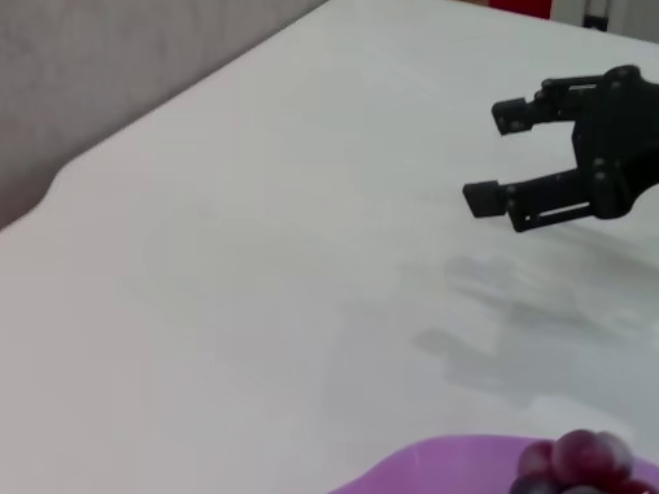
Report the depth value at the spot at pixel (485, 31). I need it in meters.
Close to 0.652 m.

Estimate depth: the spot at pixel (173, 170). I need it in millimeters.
Around 522 mm.

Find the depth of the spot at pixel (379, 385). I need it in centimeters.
The camera is 37.2 cm from the spot at pixel (379, 385).

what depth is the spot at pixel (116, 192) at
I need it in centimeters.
50.4 cm, roughly.

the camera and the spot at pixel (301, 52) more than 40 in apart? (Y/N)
N.

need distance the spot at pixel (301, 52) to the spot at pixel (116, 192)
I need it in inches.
I'd say 8.2 in.

